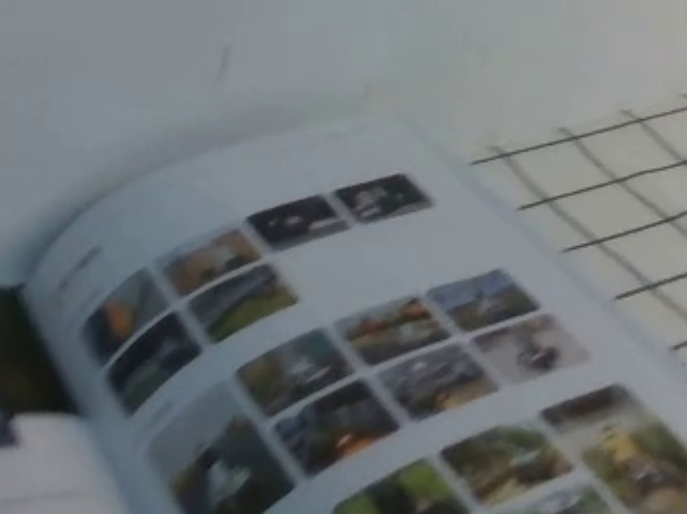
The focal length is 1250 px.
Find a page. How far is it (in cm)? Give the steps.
Pixel: (329, 363)
Endpoints: (51, 344), (650, 344)
Size in the image = 650 − 51 = 599 px
Real size ≈ 26.0 cm
Distance from the camera = focal length × real size ÷ size in the image = 1250 × 26.0 ÷ 599 = 54.3 cm
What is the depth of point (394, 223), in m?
0.574
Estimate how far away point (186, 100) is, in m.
0.611
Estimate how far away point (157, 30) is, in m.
0.583
